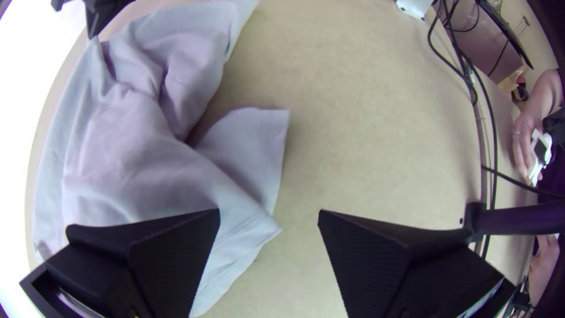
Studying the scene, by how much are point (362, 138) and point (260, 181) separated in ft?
0.307

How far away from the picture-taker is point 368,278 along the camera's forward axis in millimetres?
61

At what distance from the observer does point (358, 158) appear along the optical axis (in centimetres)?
15.6

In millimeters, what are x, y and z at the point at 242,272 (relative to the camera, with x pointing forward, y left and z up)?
(143, 21, -88)

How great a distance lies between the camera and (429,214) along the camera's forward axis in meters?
0.143

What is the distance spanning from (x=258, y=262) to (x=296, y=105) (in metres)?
0.133

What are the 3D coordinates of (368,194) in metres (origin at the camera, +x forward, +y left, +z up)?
(0.150, -0.080, -0.027)

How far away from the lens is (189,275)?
7.6 centimetres

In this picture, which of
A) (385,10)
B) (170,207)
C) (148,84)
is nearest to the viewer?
(170,207)

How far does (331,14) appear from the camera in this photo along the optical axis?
0.192 meters

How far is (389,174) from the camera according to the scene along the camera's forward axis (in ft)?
0.500

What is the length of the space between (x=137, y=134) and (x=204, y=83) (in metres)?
0.071

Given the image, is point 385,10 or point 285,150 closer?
point 285,150

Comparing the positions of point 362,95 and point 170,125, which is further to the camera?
point 362,95

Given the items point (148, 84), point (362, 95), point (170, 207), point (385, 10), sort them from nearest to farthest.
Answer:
point (170, 207) < point (148, 84) < point (362, 95) < point (385, 10)

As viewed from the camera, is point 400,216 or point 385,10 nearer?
point 400,216

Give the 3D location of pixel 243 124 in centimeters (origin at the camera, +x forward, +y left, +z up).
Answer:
(14.8, 1.9, 2.7)

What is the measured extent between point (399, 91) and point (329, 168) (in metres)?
0.115

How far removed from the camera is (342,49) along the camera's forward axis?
0.179 metres

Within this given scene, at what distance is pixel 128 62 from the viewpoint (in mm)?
153

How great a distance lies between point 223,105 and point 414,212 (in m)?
0.196

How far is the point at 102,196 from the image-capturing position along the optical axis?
0.277ft

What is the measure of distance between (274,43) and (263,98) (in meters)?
0.067
